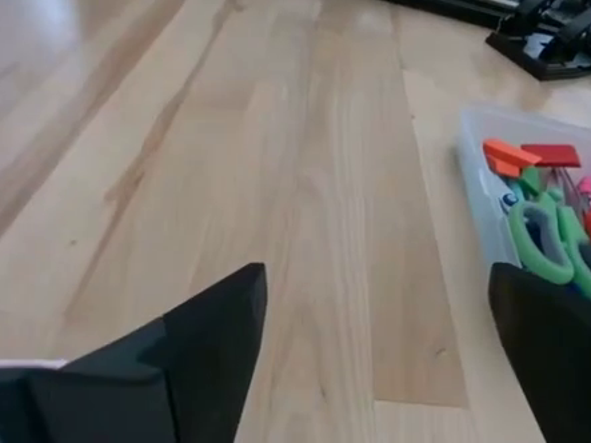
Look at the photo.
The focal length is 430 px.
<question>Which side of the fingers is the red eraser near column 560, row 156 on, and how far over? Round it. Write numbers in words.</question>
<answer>seventeen centimetres right</answer>
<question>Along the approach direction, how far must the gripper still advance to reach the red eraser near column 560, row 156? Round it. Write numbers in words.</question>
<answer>twenty-five centimetres</answer>
